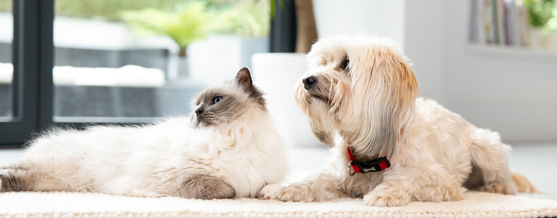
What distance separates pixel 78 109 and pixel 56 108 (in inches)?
7.0

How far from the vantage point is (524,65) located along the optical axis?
464 cm

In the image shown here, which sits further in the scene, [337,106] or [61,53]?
[61,53]

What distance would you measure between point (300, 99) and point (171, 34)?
2899 mm

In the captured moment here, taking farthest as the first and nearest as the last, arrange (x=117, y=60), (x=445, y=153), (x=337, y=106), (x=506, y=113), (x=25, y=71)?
(x=506, y=113) > (x=117, y=60) > (x=25, y=71) > (x=445, y=153) > (x=337, y=106)

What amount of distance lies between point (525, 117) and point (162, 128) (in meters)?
4.35

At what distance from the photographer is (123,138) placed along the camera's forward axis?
156cm

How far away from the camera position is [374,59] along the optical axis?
1.33 meters

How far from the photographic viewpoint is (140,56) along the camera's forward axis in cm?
389

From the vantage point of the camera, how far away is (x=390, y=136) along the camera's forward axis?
1311 millimetres

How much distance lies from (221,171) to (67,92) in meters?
2.70

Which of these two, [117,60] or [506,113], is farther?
[506,113]

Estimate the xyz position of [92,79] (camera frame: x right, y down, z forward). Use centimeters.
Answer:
(-158, -25, 369)

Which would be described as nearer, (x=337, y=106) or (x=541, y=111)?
(x=337, y=106)

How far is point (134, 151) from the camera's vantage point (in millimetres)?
1469

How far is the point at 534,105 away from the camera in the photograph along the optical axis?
4.72 meters

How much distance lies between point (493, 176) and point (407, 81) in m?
0.74

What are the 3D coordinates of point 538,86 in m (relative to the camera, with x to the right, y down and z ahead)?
(2.89, -0.25, 4.79)

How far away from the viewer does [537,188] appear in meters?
1.88

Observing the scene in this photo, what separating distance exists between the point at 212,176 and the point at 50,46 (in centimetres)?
249

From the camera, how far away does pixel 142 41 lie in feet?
12.8

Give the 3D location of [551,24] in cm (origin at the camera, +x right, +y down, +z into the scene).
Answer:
(317, -98, 501)

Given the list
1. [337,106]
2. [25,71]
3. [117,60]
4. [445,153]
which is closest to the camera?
[337,106]
